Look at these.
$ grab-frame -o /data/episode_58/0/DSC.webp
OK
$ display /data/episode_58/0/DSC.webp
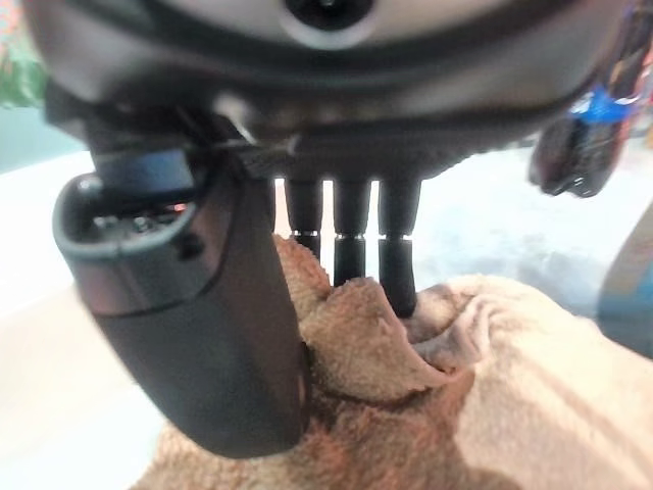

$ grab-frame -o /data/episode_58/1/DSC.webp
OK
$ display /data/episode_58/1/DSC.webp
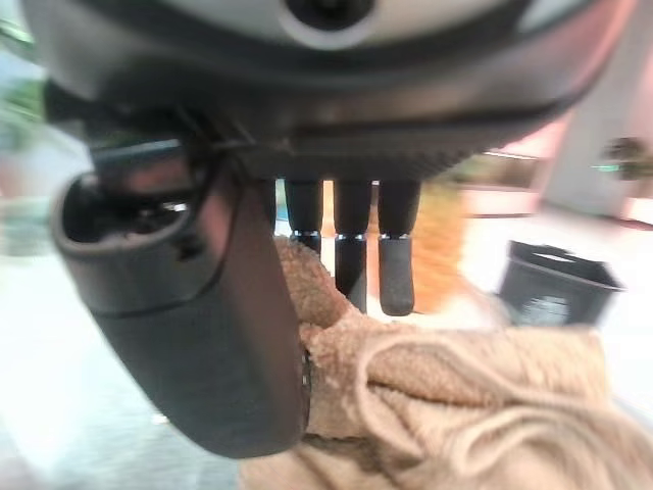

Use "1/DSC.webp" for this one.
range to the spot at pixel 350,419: 9.2cm
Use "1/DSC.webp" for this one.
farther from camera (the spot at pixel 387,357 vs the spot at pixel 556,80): the spot at pixel 387,357
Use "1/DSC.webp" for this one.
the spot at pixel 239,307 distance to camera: 6.3cm
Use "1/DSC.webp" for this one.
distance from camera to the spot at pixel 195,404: 7.0cm
